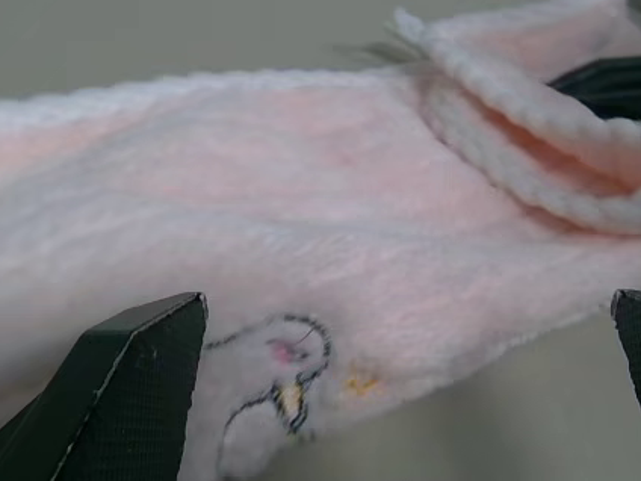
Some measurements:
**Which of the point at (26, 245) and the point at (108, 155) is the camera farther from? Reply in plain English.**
In this photo, of the point at (26, 245) and the point at (108, 155), the more distant one is the point at (108, 155).

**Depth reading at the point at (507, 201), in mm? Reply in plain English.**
The point at (507, 201) sits 177 millimeters from the camera.

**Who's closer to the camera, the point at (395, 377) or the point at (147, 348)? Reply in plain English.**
Between the point at (147, 348) and the point at (395, 377), the nearer to the camera turns out to be the point at (147, 348).

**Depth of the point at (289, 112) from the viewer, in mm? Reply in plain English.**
The depth at the point at (289, 112) is 179 millimeters.

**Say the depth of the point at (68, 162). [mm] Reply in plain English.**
From the lens, the point at (68, 162) is about 139 millimeters away.

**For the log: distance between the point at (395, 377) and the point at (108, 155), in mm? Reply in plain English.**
The direct distance between the point at (395, 377) and the point at (108, 155) works out to 84 millimeters.

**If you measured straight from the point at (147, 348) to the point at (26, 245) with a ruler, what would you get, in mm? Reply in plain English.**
Taking depth into account, the point at (147, 348) and the point at (26, 245) are 48 millimeters apart.

